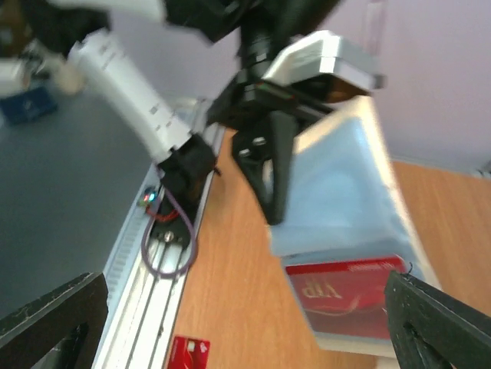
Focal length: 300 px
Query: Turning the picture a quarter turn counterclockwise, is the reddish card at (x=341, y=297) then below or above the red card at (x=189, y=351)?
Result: above
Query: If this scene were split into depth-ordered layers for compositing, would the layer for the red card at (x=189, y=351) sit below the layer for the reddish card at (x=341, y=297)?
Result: yes
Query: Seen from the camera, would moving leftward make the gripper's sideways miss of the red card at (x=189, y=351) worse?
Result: no
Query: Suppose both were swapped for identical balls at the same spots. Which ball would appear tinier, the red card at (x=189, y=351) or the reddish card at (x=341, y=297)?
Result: the red card
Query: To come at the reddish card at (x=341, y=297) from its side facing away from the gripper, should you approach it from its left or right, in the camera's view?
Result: right
